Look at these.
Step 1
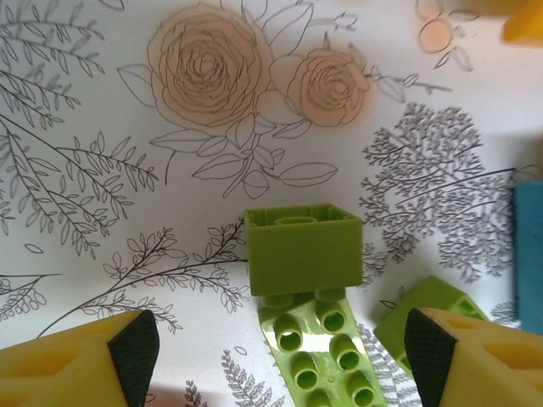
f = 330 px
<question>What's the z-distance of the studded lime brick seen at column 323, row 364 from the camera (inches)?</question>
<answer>4.6 inches</answer>
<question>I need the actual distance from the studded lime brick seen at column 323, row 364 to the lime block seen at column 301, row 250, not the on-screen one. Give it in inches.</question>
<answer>2.2 inches</answer>
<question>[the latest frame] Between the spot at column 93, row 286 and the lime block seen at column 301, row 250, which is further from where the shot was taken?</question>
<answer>the spot at column 93, row 286</answer>
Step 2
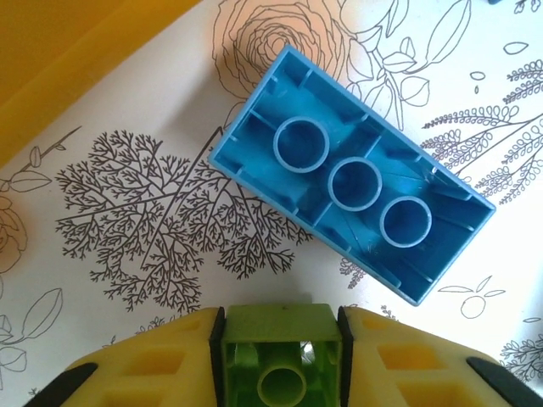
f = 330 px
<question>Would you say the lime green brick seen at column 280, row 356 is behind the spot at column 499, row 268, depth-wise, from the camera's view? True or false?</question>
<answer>false</answer>
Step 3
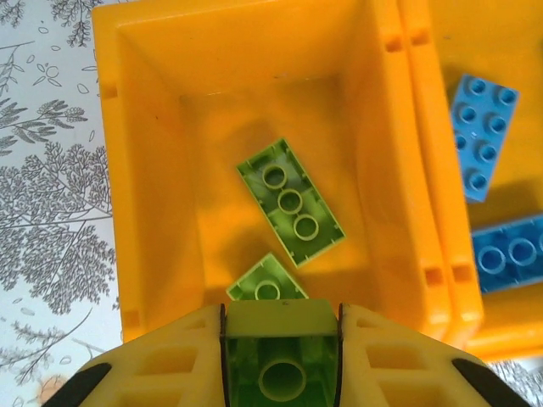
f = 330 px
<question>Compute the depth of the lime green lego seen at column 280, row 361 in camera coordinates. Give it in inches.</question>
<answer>3.0 inches</answer>
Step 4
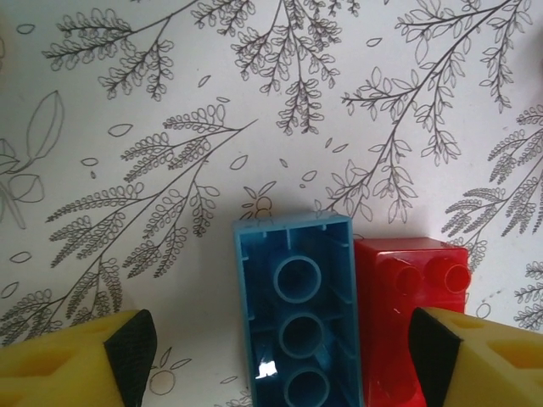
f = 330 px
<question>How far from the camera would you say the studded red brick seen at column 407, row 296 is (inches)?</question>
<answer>3.9 inches</answer>
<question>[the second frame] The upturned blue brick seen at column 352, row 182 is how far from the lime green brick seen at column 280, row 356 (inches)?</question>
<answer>2.0 inches</answer>
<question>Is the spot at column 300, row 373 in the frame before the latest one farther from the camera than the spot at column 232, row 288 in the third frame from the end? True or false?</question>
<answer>false</answer>
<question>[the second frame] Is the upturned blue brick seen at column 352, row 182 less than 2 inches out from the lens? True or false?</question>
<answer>false</answer>
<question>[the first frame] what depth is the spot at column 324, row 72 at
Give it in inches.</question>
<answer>4.5 inches</answer>
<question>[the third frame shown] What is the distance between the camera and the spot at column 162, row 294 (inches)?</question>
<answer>5.5 inches</answer>
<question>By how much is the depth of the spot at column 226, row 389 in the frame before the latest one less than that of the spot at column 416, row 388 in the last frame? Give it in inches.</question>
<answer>1.2 inches</answer>
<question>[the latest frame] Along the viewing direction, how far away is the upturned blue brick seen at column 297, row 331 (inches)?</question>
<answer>3.8 inches</answer>
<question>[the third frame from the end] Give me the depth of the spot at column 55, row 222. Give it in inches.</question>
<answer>3.9 inches</answer>
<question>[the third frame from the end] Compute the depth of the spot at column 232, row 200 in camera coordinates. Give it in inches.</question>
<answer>4.0 inches</answer>
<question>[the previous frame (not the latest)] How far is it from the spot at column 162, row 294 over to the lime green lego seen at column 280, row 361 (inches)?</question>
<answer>3.2 inches</answer>
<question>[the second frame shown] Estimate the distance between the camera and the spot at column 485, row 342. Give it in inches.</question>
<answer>4.4 inches</answer>
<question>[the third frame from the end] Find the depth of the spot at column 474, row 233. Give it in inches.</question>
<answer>3.1 inches</answer>
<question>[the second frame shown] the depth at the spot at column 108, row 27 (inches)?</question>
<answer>3.6 inches</answer>
